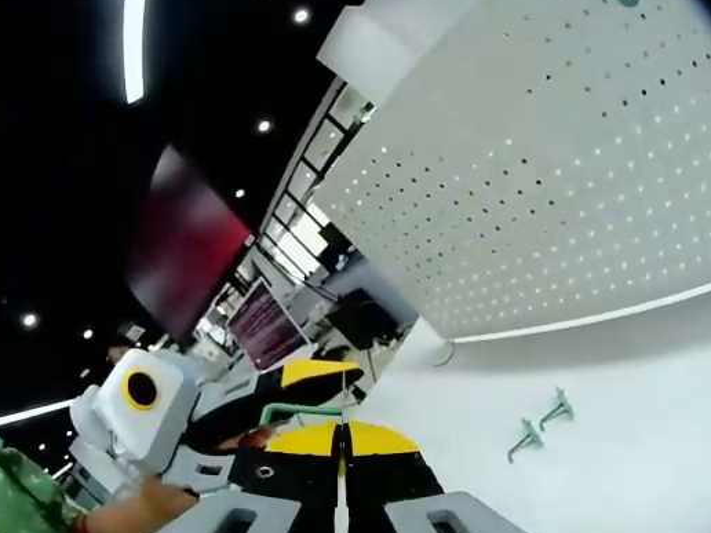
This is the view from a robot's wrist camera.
Looking at this photo, is pixel (408, 419) or pixel (356, 481) farther from where the picture was taken?
A) pixel (408, 419) B) pixel (356, 481)
-> A
Which object, pixel (274, 484) or pixel (350, 273), has more distance to the camera?
A) pixel (350, 273) B) pixel (274, 484)
-> A
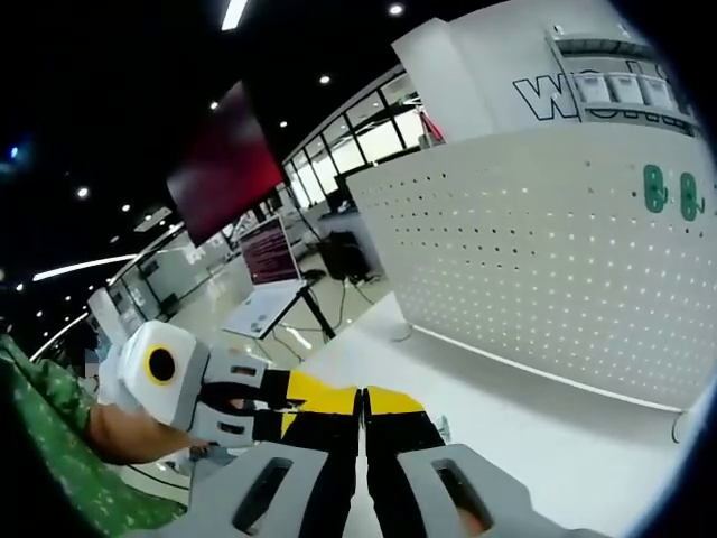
Looking at this photo, is pixel (314, 356) or pixel (480, 101) farther from where the picture was taken?
A) pixel (480, 101) B) pixel (314, 356)
-> A
Which object, pixel (364, 150) or pixel (296, 159), has more distance to the camera?
A) pixel (296, 159) B) pixel (364, 150)
-> A
